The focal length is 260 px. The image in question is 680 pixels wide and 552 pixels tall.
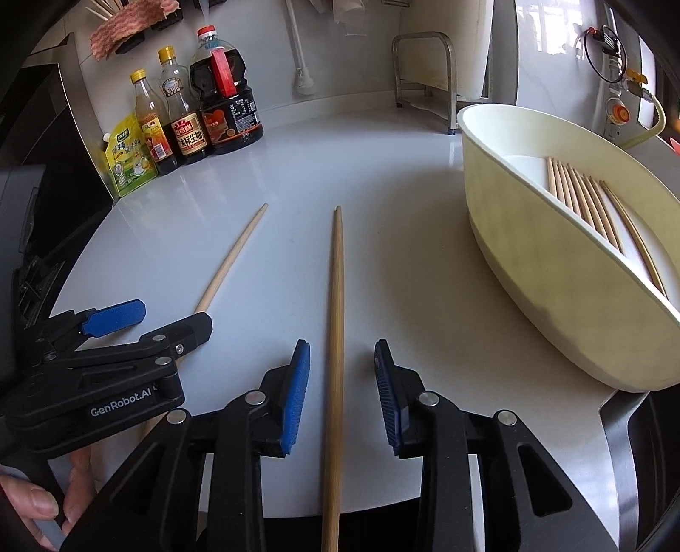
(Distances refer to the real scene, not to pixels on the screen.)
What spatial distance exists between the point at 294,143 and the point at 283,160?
0.070m

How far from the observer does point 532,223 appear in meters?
0.083

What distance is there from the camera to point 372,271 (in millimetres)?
164

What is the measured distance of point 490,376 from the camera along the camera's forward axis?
0.110 meters

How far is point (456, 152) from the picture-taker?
10.65 inches

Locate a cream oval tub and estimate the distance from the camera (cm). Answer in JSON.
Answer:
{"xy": [531, 255], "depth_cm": 9.2}

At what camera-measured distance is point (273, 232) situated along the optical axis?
0.205 meters

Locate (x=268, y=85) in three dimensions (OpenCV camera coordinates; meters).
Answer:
(-0.145, -0.405, 0.383)

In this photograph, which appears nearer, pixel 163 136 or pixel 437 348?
pixel 437 348

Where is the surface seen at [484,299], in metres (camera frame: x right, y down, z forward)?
(0.084, 0.006, 0.138)

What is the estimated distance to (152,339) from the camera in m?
0.093

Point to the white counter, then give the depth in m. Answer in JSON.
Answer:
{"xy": [383, 191], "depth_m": 0.222}

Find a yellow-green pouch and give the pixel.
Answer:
[128,161]

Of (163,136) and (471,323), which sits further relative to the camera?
(163,136)

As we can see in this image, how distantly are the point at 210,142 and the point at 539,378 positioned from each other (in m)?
0.568

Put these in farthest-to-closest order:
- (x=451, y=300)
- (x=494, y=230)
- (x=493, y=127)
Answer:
(x=493, y=127) → (x=451, y=300) → (x=494, y=230)

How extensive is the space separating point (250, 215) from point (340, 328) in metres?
0.155

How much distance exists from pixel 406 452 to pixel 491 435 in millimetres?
28

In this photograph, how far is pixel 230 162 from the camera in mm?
348

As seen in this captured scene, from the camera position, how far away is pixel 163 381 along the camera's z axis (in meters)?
0.082
